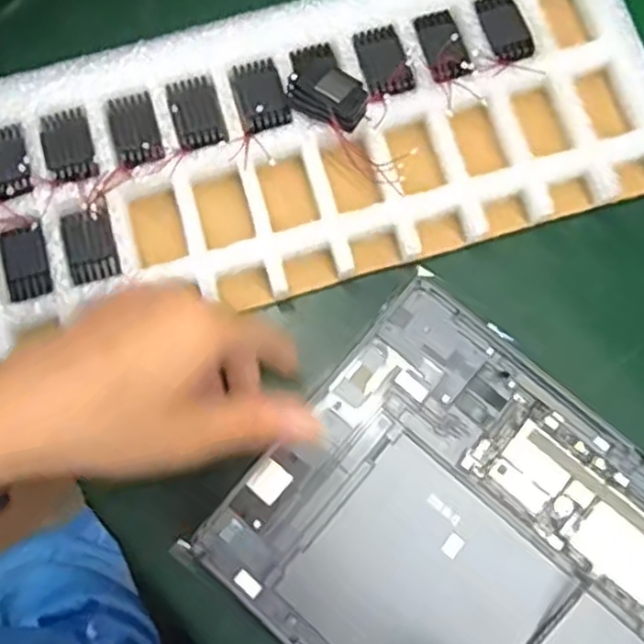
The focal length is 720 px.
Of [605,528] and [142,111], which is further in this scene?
[142,111]

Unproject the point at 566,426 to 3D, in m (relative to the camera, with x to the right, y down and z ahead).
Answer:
(0.112, 0.047, 0.340)

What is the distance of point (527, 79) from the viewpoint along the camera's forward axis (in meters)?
0.379

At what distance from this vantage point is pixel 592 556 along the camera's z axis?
32.8cm

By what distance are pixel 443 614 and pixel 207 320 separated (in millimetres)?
168

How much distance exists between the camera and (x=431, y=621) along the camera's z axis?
0.324 metres

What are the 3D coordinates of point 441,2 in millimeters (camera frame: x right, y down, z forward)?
(66, -176, 387)

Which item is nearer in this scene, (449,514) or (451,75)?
(449,514)

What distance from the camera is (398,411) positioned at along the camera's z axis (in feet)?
1.123

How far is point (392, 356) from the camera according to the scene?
34.6 cm

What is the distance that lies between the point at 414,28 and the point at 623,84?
4.56 inches

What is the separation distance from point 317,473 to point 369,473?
2.4 centimetres

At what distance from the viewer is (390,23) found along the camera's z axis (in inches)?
15.26

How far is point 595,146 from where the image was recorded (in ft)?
1.208

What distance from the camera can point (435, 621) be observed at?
0.324 metres

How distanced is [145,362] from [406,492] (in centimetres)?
14.1

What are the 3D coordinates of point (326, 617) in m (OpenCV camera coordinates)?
(0.001, 0.129, 0.325)

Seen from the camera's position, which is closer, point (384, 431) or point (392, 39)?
point (384, 431)

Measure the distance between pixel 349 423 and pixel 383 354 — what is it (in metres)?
0.036

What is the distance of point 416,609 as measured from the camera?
1.069 feet

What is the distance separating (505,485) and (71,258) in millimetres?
238
